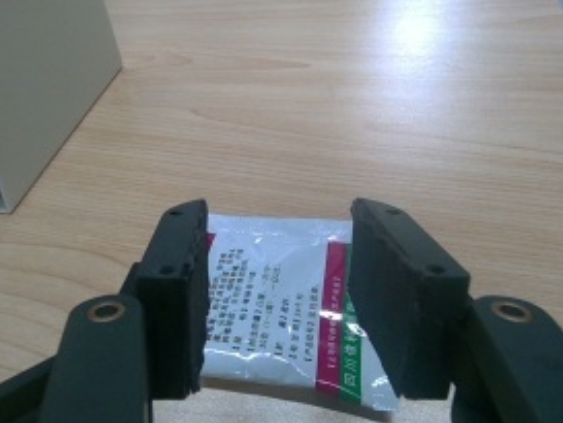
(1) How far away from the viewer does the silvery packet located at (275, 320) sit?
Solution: 5.9 inches
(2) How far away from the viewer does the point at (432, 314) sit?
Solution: 2.8 inches
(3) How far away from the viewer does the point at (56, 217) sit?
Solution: 7.5 inches
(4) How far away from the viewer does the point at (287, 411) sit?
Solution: 5.5 inches
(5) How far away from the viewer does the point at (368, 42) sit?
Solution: 11.1 inches
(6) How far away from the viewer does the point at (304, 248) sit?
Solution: 6.7 inches
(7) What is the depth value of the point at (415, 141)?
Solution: 8.6 inches
